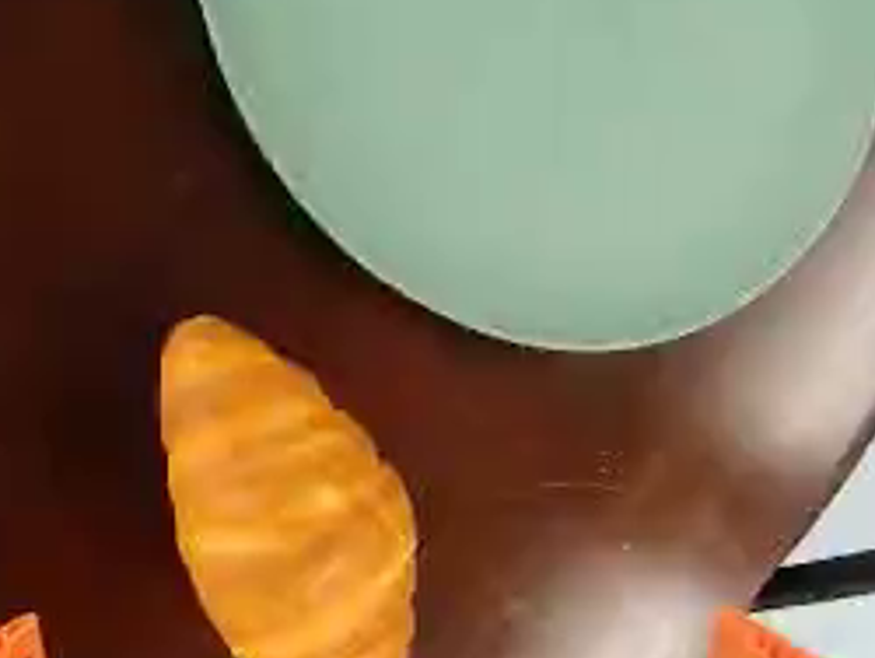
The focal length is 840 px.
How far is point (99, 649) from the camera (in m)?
0.255
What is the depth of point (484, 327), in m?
0.268
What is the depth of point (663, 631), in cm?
31.0
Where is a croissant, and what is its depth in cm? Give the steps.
Position in the image: (292, 519)
Endpoints: (192, 572), (407, 500)
Span in the image = √((407 − 192)² + (572 − 500)²) = 227 px
Actual span ≈ 6.4 cm
Depth = focal length × actual span ÷ span in the image = 840 × 6.4 ÷ 227 = 23.7 cm
